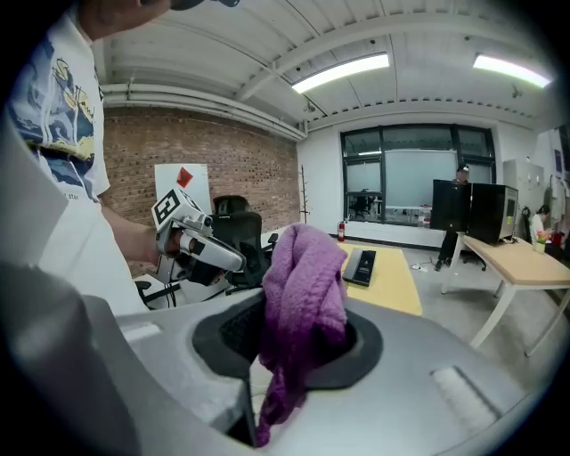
Compared with the cloth near (x=305, y=298), is the point at (x=278, y=133) farther from the camera? Answer: yes
Which is closer to the camera if you compare the point at (x=398, y=236) and the point at (x=342, y=216)? Answer: the point at (x=398, y=236)
Give an estimate of the distance between the point at (x=286, y=209) and the cloth near (x=305, y=298). Answer: 2.9 metres
Depth to the point at (x=198, y=139), please. Answer: 1.4 metres
What's the z-distance of the point at (x=321, y=217) from the camera? Answer: 3.1 metres
